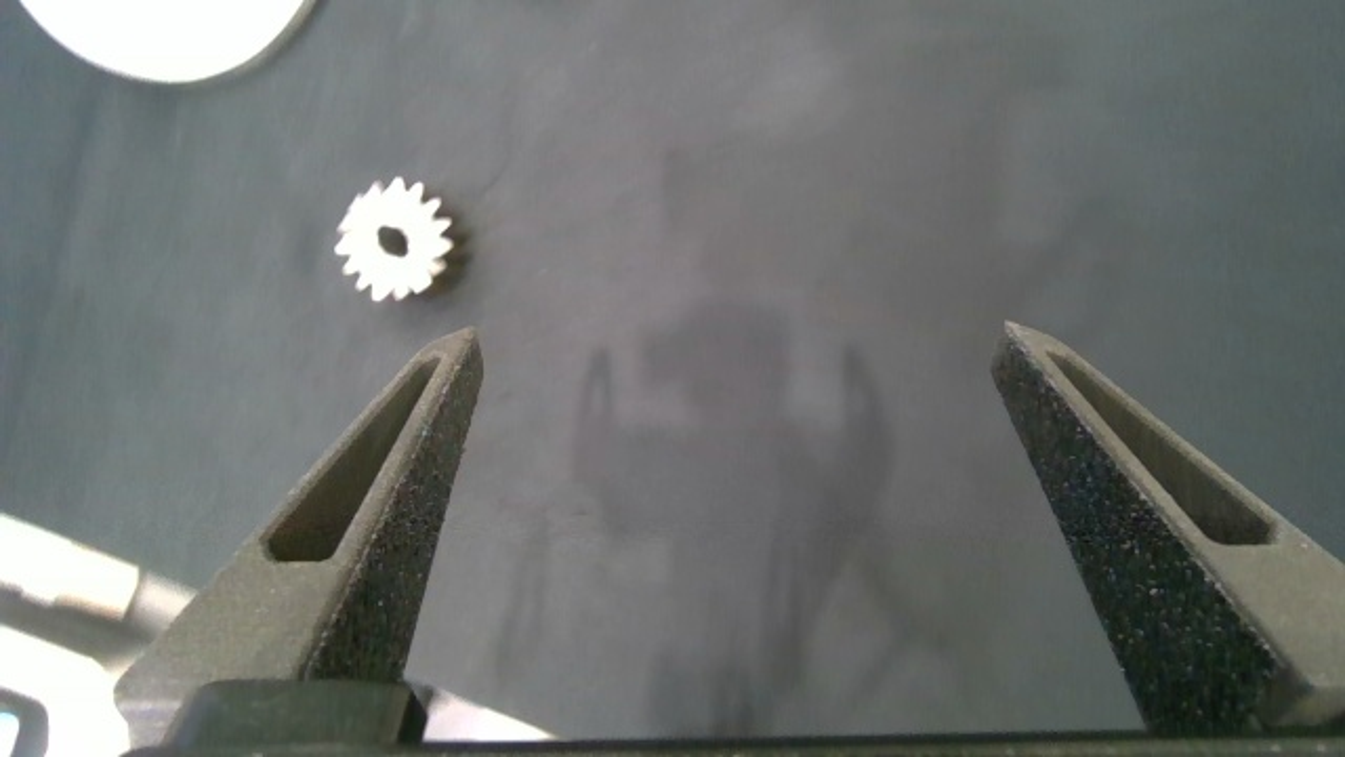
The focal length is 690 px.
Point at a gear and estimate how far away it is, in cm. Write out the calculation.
Pixel: (394, 244)
Endpoints: (354, 200), (432, 279)
Apparent size = √((432 - 354)² + (279 - 200)²) = 111 px
Physical size ≈ 4.3 cm
Depth = focal length × physical size / apparent size = 690 × 4.3 / 111 = 26.7 cm
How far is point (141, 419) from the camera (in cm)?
29.7
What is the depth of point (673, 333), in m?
0.282
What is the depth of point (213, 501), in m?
0.300
